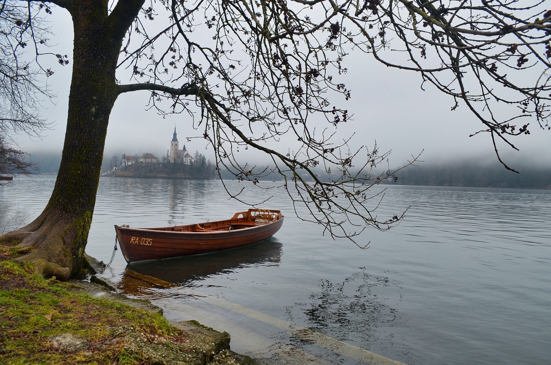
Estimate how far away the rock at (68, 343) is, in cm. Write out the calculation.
Endpoints: (47, 339), (89, 345)
Real size ≈ 39.3 cm
Size in pixels = √((89 - 47)² + (345 - 339)²) = 42 px
Focal length ≈ 350 px
Distance from the camera = focal length × real size / size in pixels = 350 × 39.3 / 42 = 327.5 cm
